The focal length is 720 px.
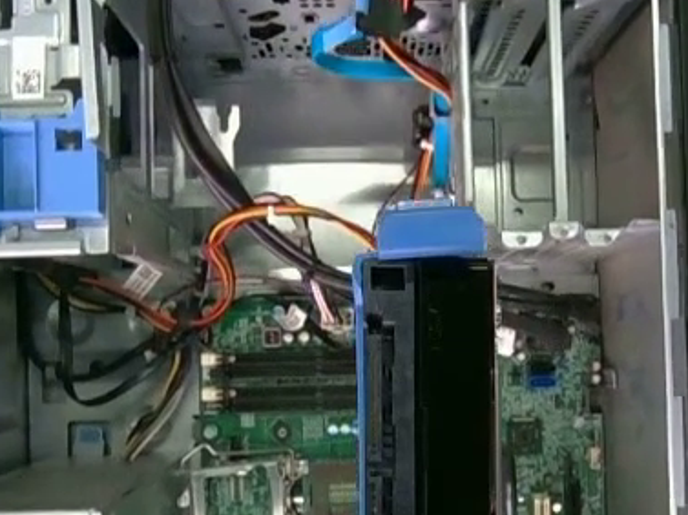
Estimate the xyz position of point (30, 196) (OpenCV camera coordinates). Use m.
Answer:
(-0.125, -0.024, 0.299)

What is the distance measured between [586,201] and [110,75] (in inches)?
11.50

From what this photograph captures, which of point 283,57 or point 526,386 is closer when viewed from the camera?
point 526,386

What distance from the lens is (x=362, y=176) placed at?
1.531 feet

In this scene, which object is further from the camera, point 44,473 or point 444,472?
point 44,473

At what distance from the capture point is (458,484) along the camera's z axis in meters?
0.121

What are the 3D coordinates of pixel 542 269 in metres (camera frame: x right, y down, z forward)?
(0.124, 0.008, 0.444)

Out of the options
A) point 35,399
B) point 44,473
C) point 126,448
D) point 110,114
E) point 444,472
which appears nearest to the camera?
point 444,472

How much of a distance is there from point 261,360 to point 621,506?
0.741ft

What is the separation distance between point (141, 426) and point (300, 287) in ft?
0.404

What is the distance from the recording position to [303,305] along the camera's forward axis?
0.430 meters

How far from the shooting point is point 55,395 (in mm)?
446

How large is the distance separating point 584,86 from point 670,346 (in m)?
0.228

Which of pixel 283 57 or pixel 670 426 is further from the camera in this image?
pixel 283 57

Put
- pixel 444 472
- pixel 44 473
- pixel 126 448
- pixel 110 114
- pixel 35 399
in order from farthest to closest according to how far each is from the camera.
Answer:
pixel 35 399
pixel 126 448
pixel 44 473
pixel 110 114
pixel 444 472

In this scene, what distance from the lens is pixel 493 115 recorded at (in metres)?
0.465

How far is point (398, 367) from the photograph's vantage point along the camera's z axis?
12.3cm

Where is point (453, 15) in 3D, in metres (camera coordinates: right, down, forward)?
(0.054, -0.116, 0.360)

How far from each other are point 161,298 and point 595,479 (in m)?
0.283

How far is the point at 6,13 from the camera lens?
314 mm

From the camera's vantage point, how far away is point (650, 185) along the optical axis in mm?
300

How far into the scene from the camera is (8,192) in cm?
30.0

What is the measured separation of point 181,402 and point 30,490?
0.112 meters
